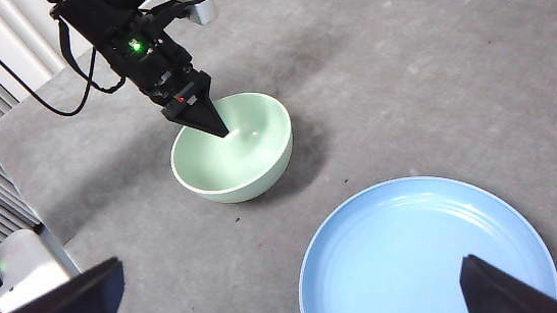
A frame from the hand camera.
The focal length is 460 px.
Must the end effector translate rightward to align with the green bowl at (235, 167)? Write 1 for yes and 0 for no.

0

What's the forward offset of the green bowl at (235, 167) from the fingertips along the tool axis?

The green bowl at (235, 167): 38.7cm.

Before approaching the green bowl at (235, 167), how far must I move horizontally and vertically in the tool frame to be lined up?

You'd move 6.5cm left and 12.7cm down.

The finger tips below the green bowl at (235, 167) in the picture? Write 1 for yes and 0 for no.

1.

